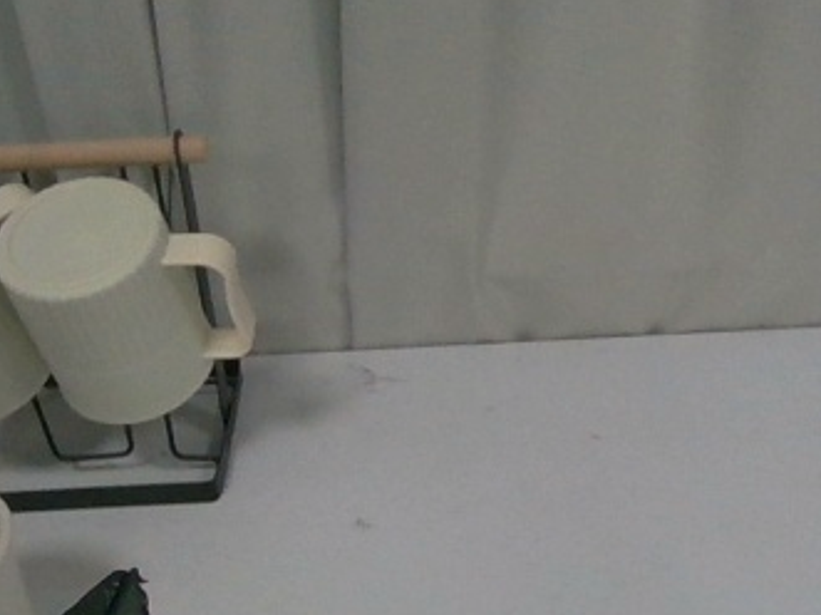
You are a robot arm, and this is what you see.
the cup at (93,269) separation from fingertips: 36.1 cm
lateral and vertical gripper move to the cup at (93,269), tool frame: 15.3 cm left and 11.0 cm down
